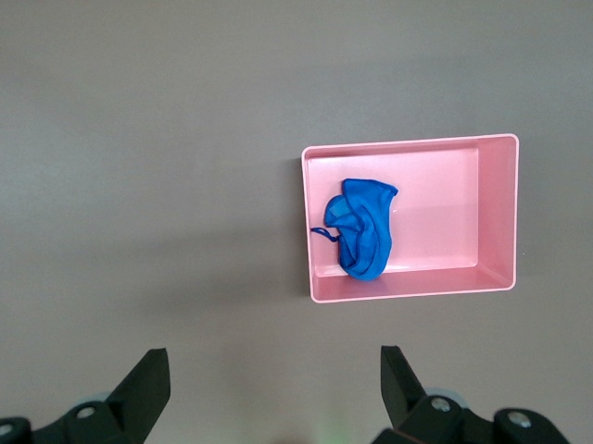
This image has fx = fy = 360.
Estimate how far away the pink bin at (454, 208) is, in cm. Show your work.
Real size ≈ 33.7 cm
Edge pixels: (307, 225), (516, 212)
Size in pixels = √((516 − 307)² + (225 − 212)²) = 209 px
Distance = focal length × real size ÷ size in pixels = 360 × 33.7 ÷ 209 = 58.0 cm
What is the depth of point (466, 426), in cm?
9.9
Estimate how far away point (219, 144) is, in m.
0.627
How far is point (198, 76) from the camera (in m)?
0.610
